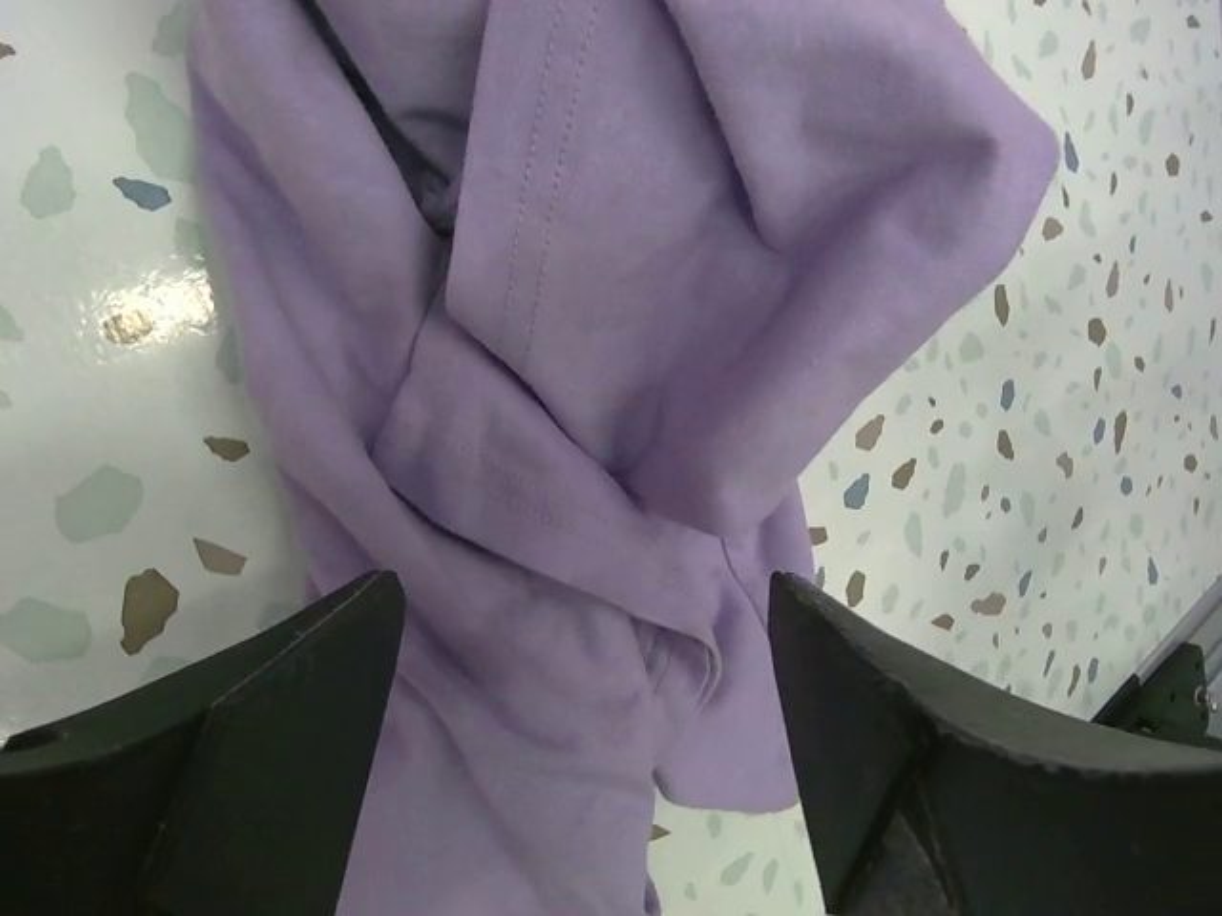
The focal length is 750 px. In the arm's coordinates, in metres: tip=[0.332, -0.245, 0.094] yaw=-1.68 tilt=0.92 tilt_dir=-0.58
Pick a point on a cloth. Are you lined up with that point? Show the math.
Cloth: at (554, 415)
Where the gripper would land, going straight down: (493, 552)
Gap right in the image ≈ 0.015 m
Gap up in the image ≈ 0.035 m
Image right, in the arm's axes = (cos(yaw), sin(yaw)) = (cos(-1.68), sin(-1.68)) = (-0.109, -0.994)
Image up, in the arm's axes = (-sin(yaw), cos(yaw)) = (0.994, -0.109)
Move = gap right × image right + gap up × image up = 0.015 × (-0.109, -0.994) + 0.035 × (0.994, -0.109) = (0.033, -0.019) m
Goal = tip + move = (0.332, -0.245) + (0.033, -0.019) = (0.365, -0.264) m
Distance to move = √(0.033² + (-0.019)²) = 0.038 m
Lined up (within 0.02 m)? 0.038 ≥ 0.02, so no
